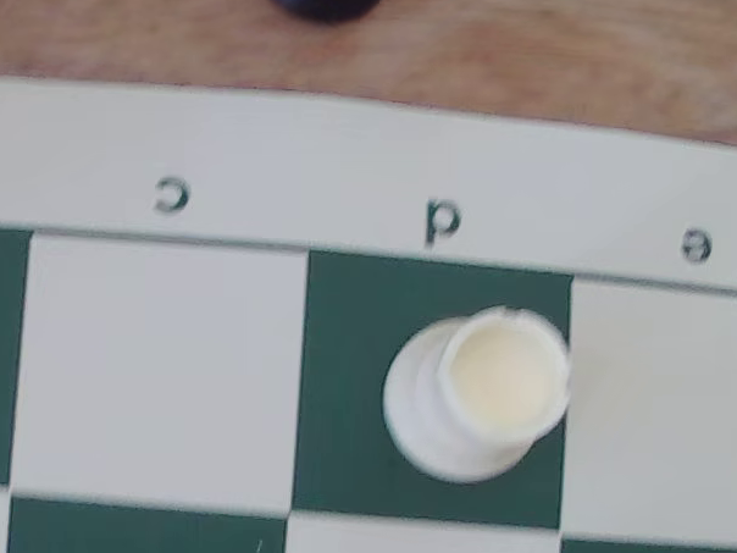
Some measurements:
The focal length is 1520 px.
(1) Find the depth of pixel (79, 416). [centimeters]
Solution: about 20.3 cm
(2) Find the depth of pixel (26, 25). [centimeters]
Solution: about 21.2 cm
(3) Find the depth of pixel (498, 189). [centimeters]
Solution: about 21.4 cm
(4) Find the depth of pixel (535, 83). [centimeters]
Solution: about 21.8 cm
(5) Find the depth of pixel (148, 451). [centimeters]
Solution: about 20.3 cm
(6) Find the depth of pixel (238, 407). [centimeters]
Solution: about 20.5 cm
